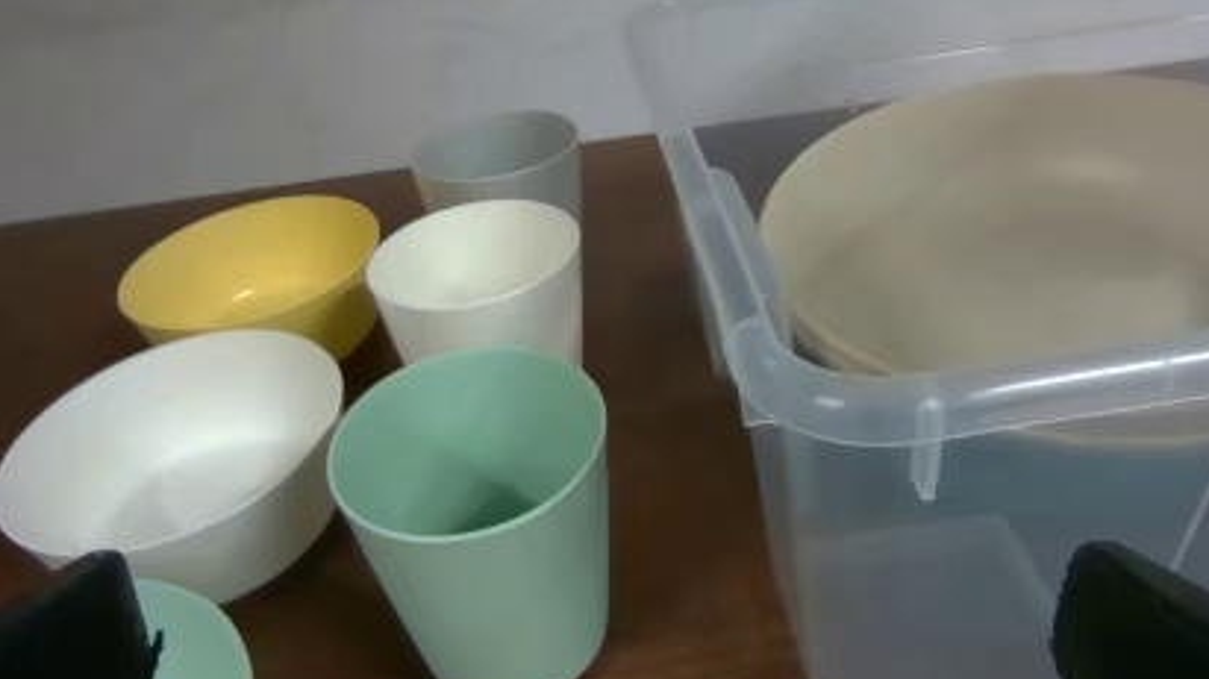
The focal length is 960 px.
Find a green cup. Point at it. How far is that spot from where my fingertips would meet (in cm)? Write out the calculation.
Where the fingertips would meet: pixel (604, 599), depth ≈ 9.5 cm
Green cup: pixel (469, 454), depth ≈ 29.5 cm
Ahead = object depth − fingertip depth = 29.5 − 9.5 = 20.0 cm
Right of the fingertips ≈ -4.4 cm
Down from the fingertips ≈ 2.6 cm
Straight-line distance = √(ahead² + right² + down²) = √(20.0² + (-4.4)² + 2.6²) = 20.6 cm
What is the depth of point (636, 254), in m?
0.48
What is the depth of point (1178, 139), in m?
0.37
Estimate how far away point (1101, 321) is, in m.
0.36
